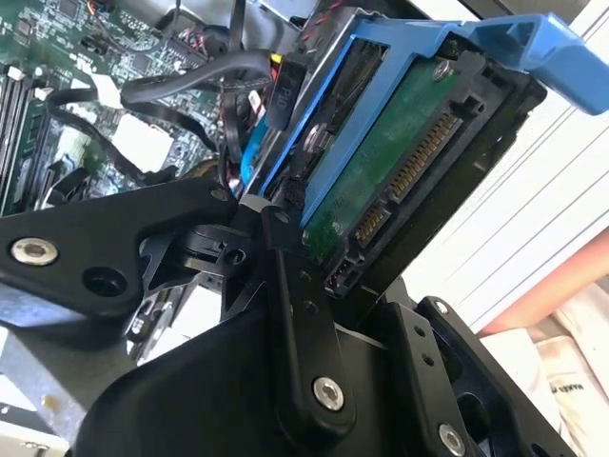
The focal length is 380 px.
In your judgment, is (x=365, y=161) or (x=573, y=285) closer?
(x=365, y=161)

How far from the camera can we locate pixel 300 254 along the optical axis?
99mm

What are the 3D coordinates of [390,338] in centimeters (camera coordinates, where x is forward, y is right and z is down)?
(9.6, 2.2, 2.8)

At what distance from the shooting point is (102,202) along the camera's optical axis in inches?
3.23

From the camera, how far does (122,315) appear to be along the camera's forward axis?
6.3cm

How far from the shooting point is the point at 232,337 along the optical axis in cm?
7.4

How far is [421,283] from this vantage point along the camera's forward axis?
0.44 metres

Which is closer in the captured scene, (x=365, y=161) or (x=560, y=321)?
(x=365, y=161)

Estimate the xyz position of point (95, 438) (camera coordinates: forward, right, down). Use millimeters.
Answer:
(49, -28, 28)

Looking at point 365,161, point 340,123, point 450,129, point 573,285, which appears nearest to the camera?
point 450,129

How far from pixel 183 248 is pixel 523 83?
0.300 ft

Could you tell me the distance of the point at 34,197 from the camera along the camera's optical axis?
1.126 feet

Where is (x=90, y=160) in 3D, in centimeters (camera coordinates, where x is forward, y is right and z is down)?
(33.5, -19.1, -6.1)

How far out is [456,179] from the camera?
9.2 centimetres

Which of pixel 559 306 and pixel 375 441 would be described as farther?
pixel 559 306

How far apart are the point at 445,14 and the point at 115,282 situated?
0.502 feet

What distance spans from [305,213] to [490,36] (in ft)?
0.24

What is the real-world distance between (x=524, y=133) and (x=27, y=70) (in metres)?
0.43

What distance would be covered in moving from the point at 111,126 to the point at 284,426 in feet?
1.07

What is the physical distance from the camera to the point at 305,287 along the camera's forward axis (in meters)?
0.09

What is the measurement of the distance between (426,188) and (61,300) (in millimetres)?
81

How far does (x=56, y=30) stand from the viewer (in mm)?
282

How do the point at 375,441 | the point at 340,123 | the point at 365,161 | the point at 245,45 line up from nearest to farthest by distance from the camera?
the point at 375,441 → the point at 365,161 → the point at 340,123 → the point at 245,45
